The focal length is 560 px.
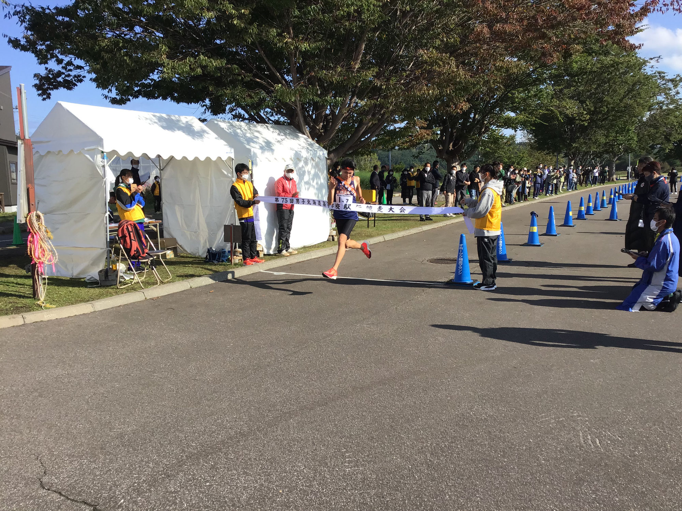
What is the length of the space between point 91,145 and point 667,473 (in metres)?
9.11

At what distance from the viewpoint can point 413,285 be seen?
9219mm

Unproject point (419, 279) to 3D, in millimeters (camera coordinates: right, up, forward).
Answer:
(1358, -423, 9719)

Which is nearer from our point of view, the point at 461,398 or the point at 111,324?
the point at 461,398

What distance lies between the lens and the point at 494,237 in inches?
343

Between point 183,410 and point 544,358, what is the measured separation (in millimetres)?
3421

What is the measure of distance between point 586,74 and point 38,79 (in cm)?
3500

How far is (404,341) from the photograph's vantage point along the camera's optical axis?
6.08m

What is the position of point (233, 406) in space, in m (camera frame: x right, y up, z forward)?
(-0.84, -1.19, 4.41)

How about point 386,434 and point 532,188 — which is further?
point 532,188

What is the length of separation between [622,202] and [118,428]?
33112 mm

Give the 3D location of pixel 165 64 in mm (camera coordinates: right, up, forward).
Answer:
(-3878, 4224, 12359)

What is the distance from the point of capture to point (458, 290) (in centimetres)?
879

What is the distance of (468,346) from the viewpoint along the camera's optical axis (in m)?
5.89

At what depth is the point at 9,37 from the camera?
1516 centimetres

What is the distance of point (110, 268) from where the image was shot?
30.5ft

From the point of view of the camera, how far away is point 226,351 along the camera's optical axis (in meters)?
5.84

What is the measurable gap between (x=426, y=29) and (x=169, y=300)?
34.7 ft

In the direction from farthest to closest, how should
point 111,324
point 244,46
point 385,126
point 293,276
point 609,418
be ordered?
point 385,126 > point 244,46 > point 293,276 > point 111,324 > point 609,418

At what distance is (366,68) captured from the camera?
50.6 feet

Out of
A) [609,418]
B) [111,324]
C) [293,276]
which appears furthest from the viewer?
[293,276]

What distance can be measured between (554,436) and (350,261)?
8.26 m

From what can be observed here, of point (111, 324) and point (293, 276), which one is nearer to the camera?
point (111, 324)
